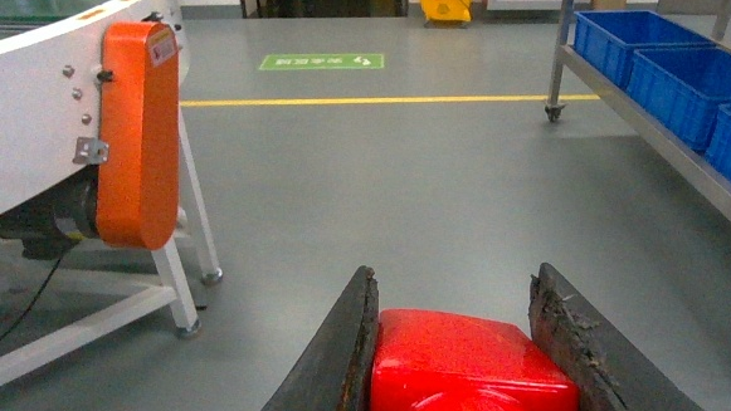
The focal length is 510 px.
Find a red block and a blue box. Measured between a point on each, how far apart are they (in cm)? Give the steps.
Red block: pixel (466, 389), depth ≈ 7.4 cm
Blue box: pixel (608, 39), depth ≈ 190.2 cm
Offset in the image plane ≈ 91.4 cm
Depth offset = 190.2 - 7.4 = 182.8 cm
Total distance = sqrt(offset in the image plane^2 + depth offset^2) = sqrt(91.4^2 + 182.8^2) = 204.4 cm
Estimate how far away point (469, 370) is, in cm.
7.6
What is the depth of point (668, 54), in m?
1.78
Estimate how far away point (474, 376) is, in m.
0.07
